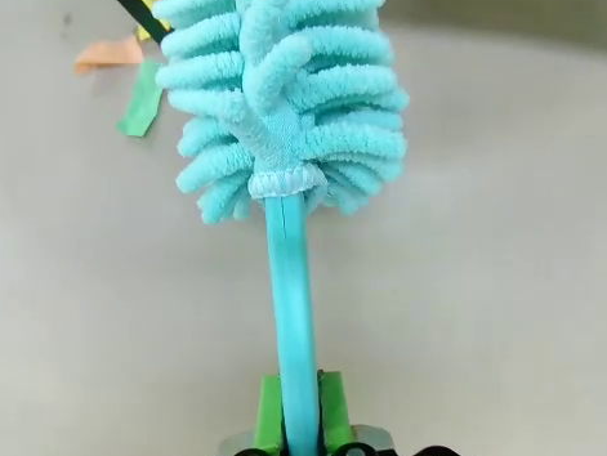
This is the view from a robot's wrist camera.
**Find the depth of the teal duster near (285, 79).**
104 millimeters.

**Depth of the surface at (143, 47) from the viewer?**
Depth: 268 millimeters.

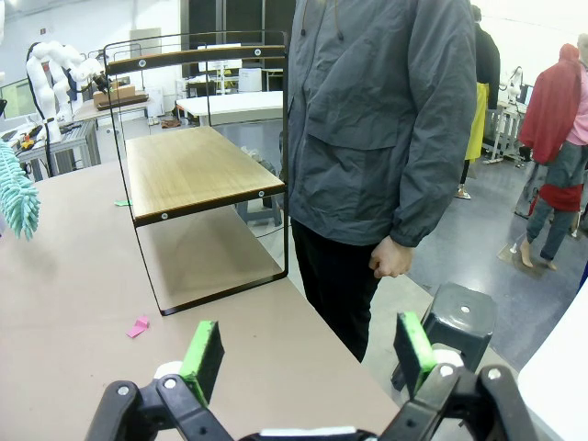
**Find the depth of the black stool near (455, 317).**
1015 millimeters.

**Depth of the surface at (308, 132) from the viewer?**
Depth: 629 millimeters.

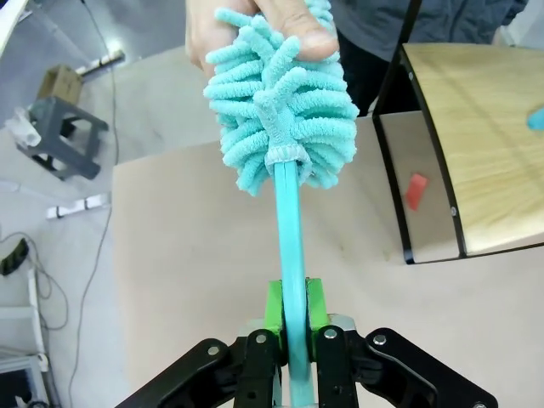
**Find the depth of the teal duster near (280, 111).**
121 millimeters.

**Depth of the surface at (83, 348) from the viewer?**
Depth: 1256 millimeters.

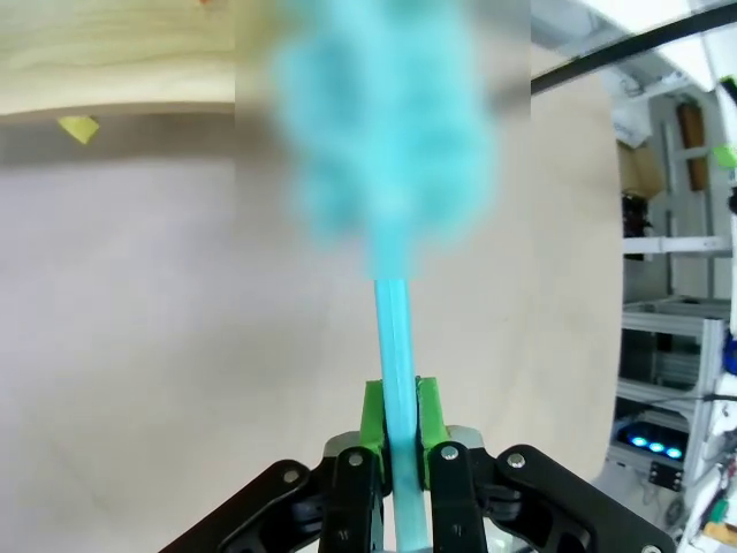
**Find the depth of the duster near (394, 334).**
117 millimeters.

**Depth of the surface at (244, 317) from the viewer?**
Depth: 330 millimeters.

